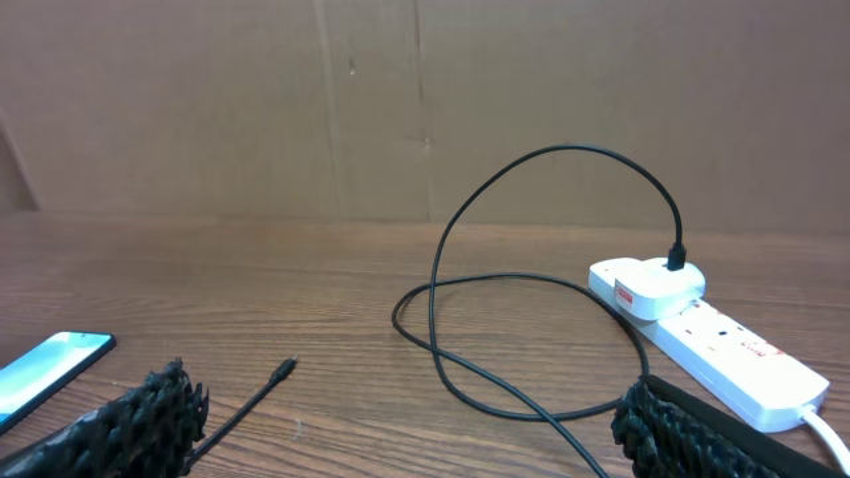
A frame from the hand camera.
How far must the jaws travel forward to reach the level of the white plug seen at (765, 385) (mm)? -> approx. 155 mm
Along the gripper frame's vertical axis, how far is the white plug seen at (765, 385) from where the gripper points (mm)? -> down by 144 mm
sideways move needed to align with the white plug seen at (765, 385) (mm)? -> right by 236 mm
